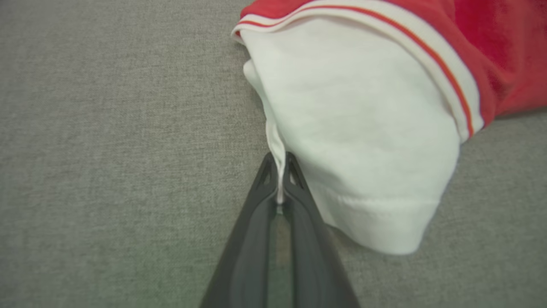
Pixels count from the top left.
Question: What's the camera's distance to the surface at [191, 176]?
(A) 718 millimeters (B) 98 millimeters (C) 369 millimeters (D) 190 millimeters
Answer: B

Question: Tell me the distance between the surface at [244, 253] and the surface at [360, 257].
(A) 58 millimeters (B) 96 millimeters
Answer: A

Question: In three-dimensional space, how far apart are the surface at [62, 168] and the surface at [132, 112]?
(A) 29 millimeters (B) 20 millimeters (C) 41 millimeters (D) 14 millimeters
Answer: C

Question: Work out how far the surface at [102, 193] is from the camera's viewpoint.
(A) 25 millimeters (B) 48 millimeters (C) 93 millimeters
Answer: C

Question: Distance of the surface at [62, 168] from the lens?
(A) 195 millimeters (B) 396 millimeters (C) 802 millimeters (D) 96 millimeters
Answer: D

